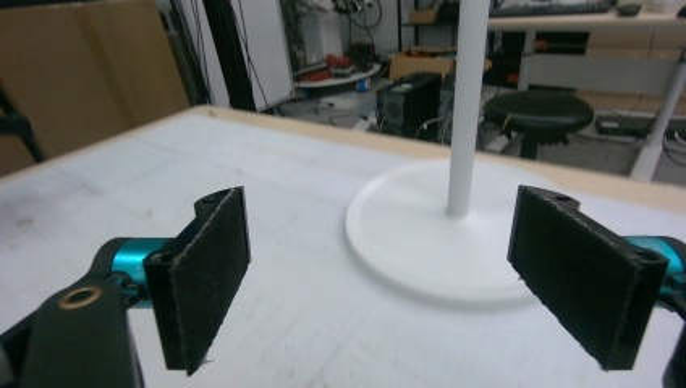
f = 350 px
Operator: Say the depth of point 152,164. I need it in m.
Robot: About 0.528 m
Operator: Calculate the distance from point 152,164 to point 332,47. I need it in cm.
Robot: About 286.1 cm
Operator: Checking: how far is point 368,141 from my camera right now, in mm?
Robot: About 509 mm
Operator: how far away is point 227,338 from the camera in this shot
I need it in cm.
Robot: About 24.6 cm
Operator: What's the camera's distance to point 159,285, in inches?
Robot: About 2.5 in
